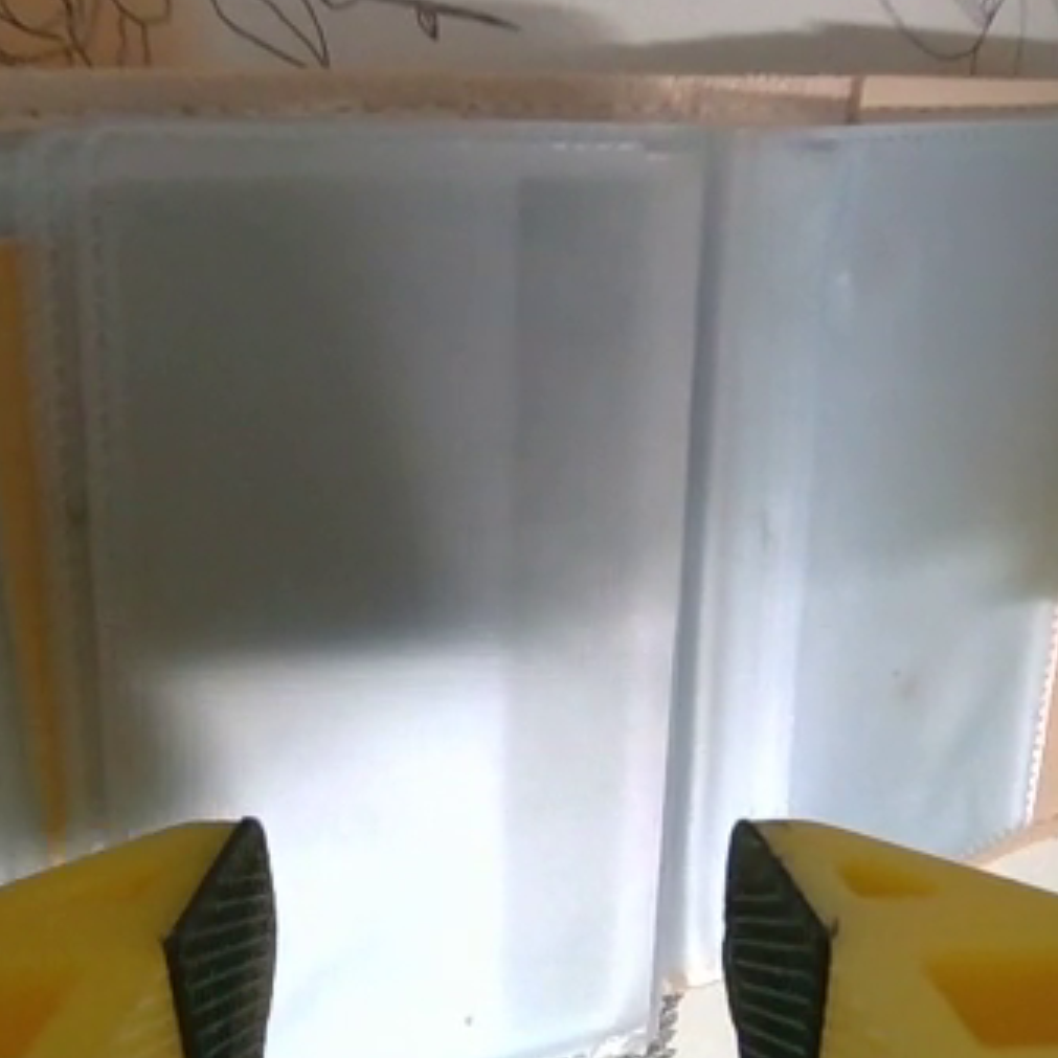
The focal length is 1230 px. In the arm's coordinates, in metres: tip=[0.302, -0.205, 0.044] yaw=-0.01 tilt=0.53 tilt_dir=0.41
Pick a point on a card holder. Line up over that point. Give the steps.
Card holder: at (406, 459)
Going straight down, the gripper lands at: (397, 766)
Offset right in the picture ≈ 0.002 m
Offset up in the picture ≈ 0.028 m
Picture right, in the arm's axes = (cos(yaw), sin(yaw)) = (cos(-0.01), sin(-0.01)) = (1.000, -0.010)
Picture up, in the arm's axes = (-sin(yaw), cos(yaw)) = (0.010, 1.000)
Move = offset right × picture right + offset up × picture up = 0.002 × (1.000, -0.010) + 0.028 × (0.010, 1.000) = (0.002, 0.028) m
Target = tip + move = (0.302, -0.205) + (0.002, 0.028) = (0.304, -0.177) m
Distance to move = √(0.002² + 0.028²) = 0.028 m
Lined up before moving (within 0.02 m)? 0.028 ≥ 0.02, so no
